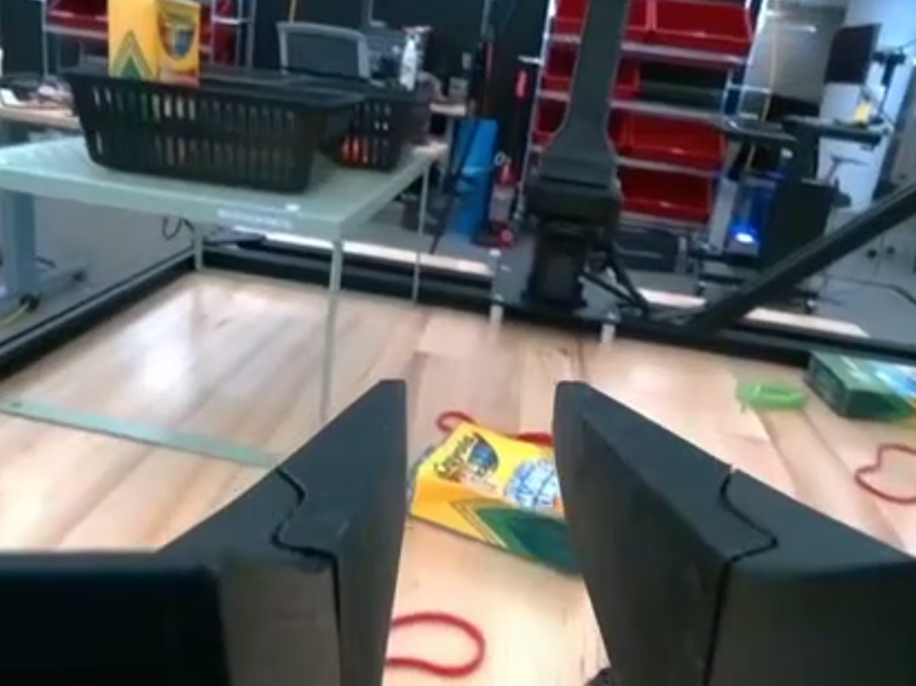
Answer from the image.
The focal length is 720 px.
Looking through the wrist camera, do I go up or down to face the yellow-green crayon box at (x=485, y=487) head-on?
Down.

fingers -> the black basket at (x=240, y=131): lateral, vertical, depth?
Left 10.9 centimeters, then up 0.6 centimeters, then forward 29.8 centimeters.

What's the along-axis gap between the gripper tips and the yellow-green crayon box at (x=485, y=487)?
About 22.4 centimeters.

